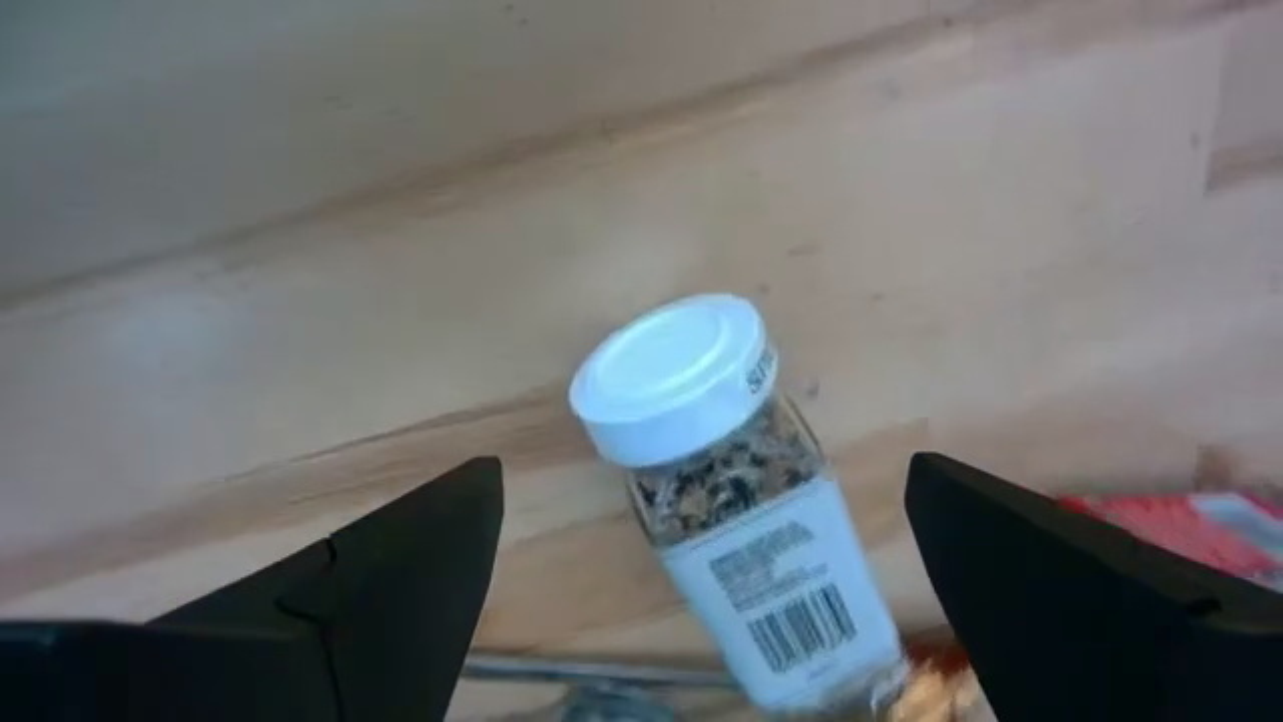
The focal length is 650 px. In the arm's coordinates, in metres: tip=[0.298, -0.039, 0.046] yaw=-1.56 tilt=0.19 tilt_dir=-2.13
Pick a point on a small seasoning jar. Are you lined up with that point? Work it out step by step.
Small seasoning jar: at (688, 418)
Where the gripper would land: (686, 429)
Offset right in the image ≈ 0.000 m
Offset up in the image ≈ 0.002 m
Image right, in the arm's axes = (cos(yaw), sin(yaw)) = (cos(-1.56), sin(-1.56)) = (0.011, -1.000)
Image up, in the arm's axes = (-sin(yaw), cos(yaw)) = (1.000, 0.011)
Move = offset right · image right + offset up · image up = 0.000 · (0.011, -1.000) + 0.002 · (1.000, 0.011) = (0.002, 0.000) m
New position = tip + move = (0.298, -0.039) + (0.002, 0.000) = (0.300, -0.039) m
Distance to move = √(0.002² + 0.000²) = 0.002 m
Lined up (within 0.02 m)? 0.002 < 0.02, so yes
